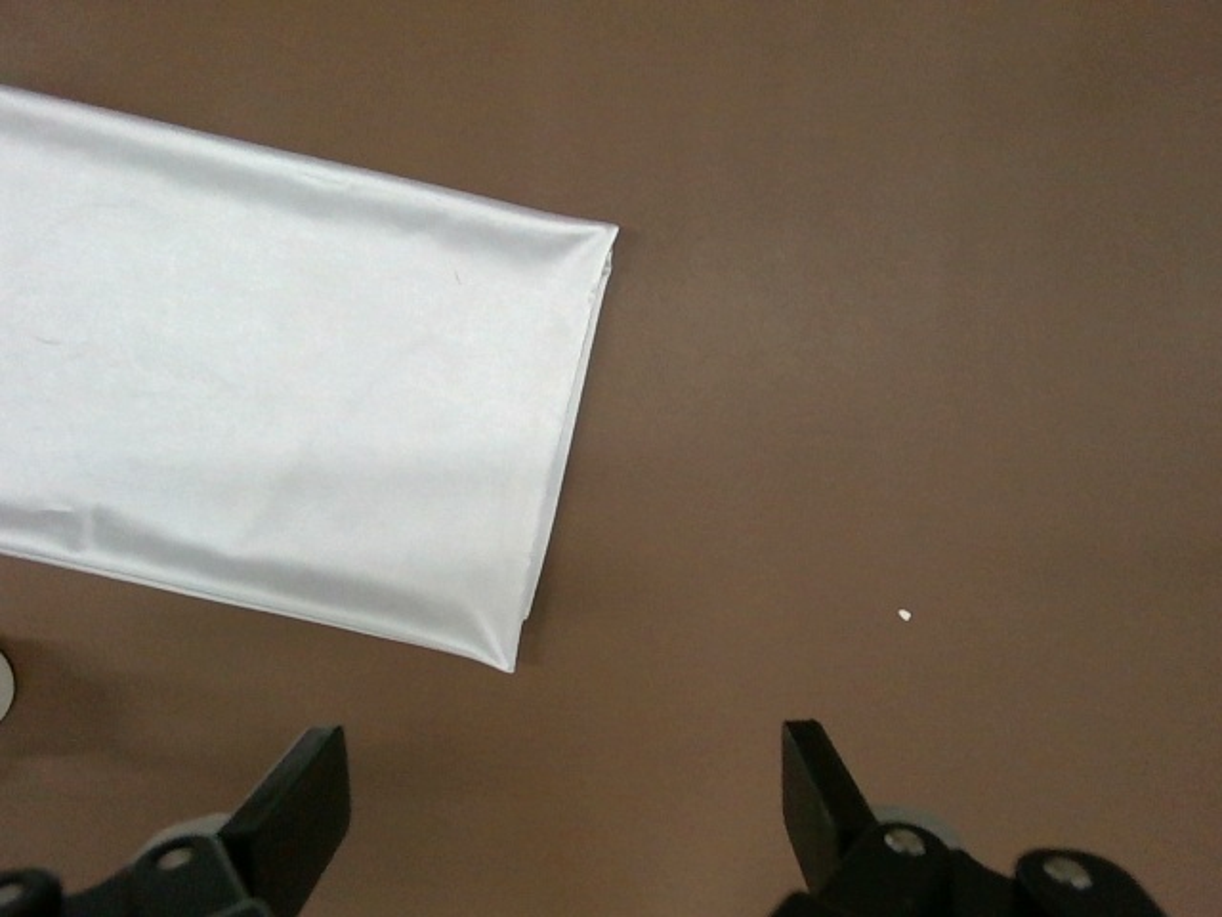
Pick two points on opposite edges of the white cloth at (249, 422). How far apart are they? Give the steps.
Actual size ≈ 34.5 cm
Edge pixels: (210, 596), (309, 160)
Size in pixels = √((309 − 210)² + (596 − 160)²) = 447 px
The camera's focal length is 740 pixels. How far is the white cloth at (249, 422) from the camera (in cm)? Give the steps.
Depth = focal length × actual size ÷ size in pixels = 740 × 34.5 ÷ 447 = 57.1 cm
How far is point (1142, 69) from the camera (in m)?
0.550
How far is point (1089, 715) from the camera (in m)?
0.597
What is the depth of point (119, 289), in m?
0.561
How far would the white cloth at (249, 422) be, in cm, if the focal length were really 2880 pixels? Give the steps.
Depth = focal length × actual size ÷ size in pixels = 2880 × 34.5 ÷ 447 = 222.3 cm
